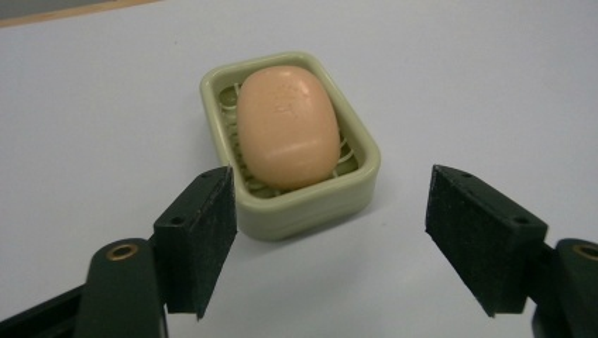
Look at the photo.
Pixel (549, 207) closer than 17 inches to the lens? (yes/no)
Yes.
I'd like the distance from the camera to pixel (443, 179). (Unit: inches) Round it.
3 inches.
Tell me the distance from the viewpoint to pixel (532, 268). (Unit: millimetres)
Estimated at 66 millimetres.
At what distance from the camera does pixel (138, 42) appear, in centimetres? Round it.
Close to 29 centimetres.
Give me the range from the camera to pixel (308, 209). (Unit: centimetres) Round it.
Somewhere near 16 centimetres.
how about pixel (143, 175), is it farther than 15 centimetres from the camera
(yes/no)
Yes.
